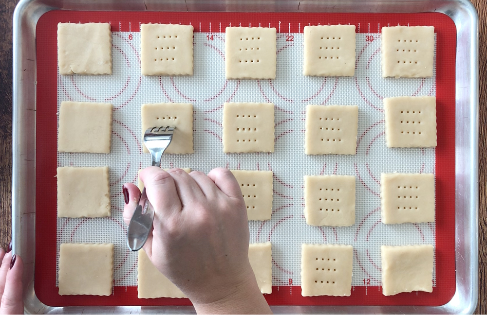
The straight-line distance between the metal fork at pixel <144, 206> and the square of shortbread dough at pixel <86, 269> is sixteen centimetres.
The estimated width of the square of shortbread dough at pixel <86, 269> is six centimetres.
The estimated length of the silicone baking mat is forty-five centimetres.
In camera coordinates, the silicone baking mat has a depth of forty-four centimetres.
